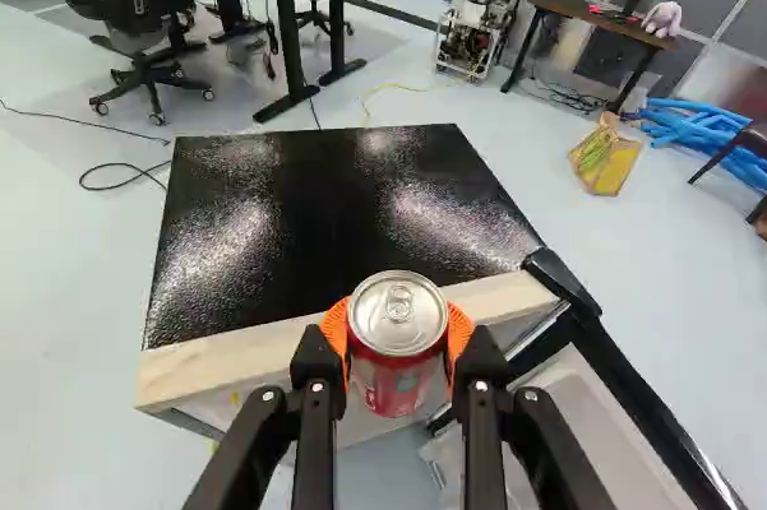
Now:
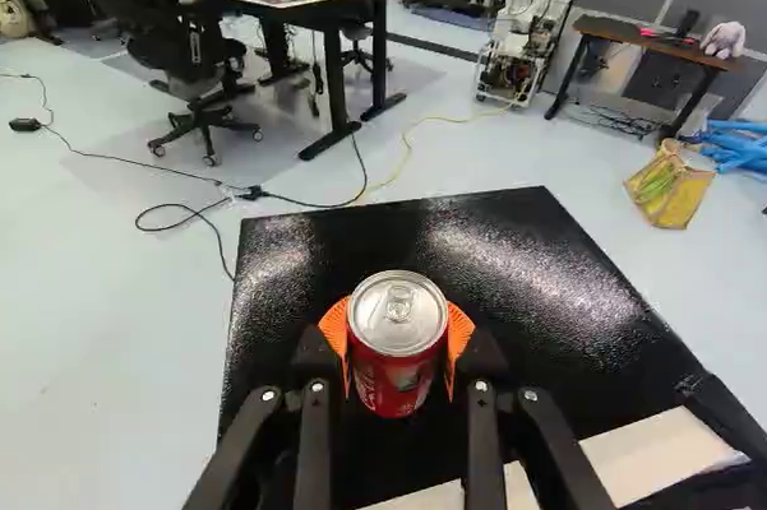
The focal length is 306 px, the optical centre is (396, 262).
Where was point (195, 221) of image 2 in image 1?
[144, 180]
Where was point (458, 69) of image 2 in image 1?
[419, 37]
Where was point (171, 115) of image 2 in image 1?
[114, 71]
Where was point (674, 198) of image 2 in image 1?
[607, 166]
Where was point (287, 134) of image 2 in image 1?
[241, 95]
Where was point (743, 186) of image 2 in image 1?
[673, 159]
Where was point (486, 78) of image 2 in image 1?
[446, 48]
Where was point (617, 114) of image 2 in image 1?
[567, 90]
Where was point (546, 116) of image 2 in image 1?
[502, 89]
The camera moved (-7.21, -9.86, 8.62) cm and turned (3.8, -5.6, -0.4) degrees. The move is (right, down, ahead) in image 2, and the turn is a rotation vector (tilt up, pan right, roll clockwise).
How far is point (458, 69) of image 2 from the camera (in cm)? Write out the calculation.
Match in image 1: (419, 37)
Lens distortion: small
Corrected for the turn = (419, 37) rotated by (-3.8, 5.6, 0.4) degrees = (449, 65)
Parallax in x = 449 - 458 = -9 px, too small to triangulate
Depth by eye ≈ 314.6 cm
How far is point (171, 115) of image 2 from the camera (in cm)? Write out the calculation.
Match in image 1: (114, 71)
Lens distortion: too large to triangulate
Depth by eye ≈ 201.8 cm
